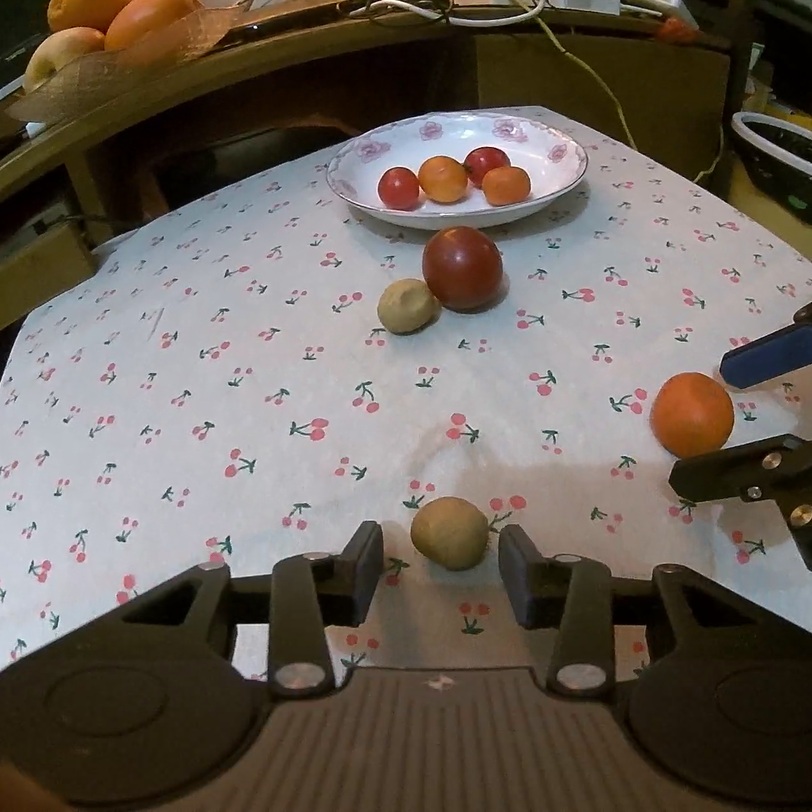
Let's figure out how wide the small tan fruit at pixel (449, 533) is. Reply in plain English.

Around 26 millimeters, I'd say.

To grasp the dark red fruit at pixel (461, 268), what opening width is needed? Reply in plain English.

I'd estimate 40 millimeters.

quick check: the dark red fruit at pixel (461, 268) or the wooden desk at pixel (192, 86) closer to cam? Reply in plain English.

I'd say the dark red fruit.

